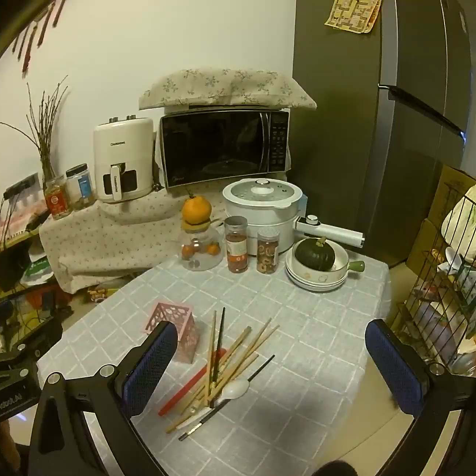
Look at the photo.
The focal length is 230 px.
the on-screen vertical direction for getting the dark refrigerator to the pink perforated holder near (178,314) is down
The dark green squash lies, in relation to the dark refrigerator, on the left side of it in the image.
If the pink perforated holder near (178,314) were picked up and set down at the dark green squash, it would have traveled across the image to the right.
In image terms, the vertical direction the dark green squash must move to reach the dark refrigerator is up.
